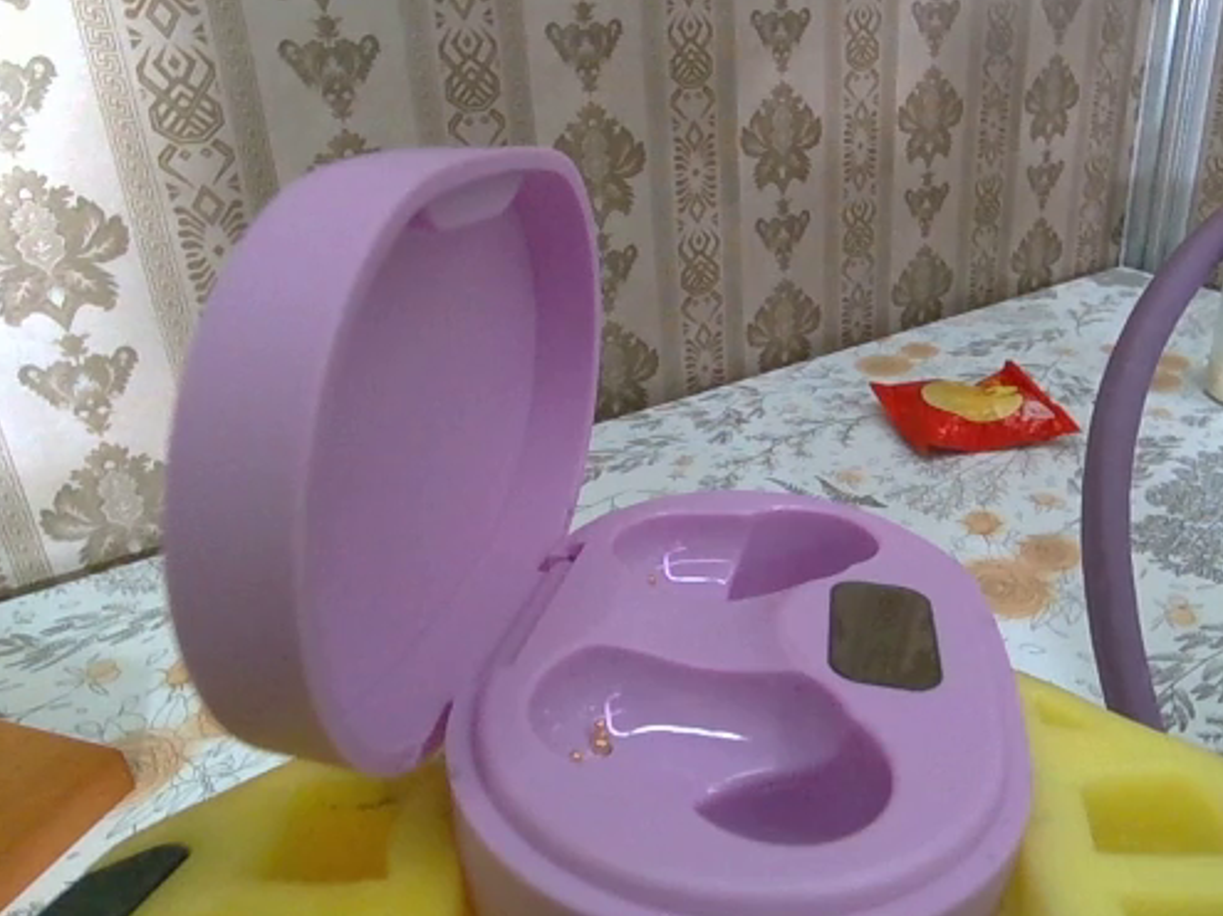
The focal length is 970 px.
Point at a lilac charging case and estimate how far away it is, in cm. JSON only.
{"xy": [719, 716], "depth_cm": 7.0}
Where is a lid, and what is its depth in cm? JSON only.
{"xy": [389, 389], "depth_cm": 7.2}
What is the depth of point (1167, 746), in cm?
7.2
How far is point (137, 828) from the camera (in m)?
0.330
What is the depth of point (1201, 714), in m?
0.372
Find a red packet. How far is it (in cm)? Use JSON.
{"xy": [1006, 412], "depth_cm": 57.3}
